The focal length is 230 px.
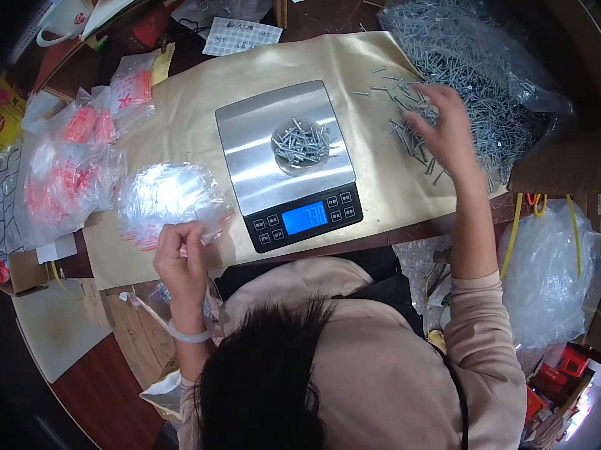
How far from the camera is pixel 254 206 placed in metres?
0.30

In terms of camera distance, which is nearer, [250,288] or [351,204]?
[351,204]

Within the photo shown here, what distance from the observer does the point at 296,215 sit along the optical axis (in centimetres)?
32.2

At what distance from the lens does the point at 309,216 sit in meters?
0.32

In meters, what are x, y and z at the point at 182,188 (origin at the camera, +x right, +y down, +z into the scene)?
(-0.182, -0.056, 0.320)

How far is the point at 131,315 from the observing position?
0.79m

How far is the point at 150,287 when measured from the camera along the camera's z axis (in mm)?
460

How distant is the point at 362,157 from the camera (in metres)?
0.33

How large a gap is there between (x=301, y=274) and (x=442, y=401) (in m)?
0.27

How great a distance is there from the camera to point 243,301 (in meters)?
0.37

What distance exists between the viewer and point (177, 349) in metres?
0.28

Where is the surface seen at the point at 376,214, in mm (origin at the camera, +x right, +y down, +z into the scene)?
(115, -16, 339)

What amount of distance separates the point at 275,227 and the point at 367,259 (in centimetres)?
17.8

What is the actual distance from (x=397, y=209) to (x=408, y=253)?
616 millimetres

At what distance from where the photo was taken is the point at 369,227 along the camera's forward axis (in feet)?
1.12

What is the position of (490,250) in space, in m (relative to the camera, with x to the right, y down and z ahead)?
(0.259, 0.036, 0.235)

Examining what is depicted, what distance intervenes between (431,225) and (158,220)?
462mm

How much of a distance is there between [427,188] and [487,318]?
22.7cm

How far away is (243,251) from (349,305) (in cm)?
17.2
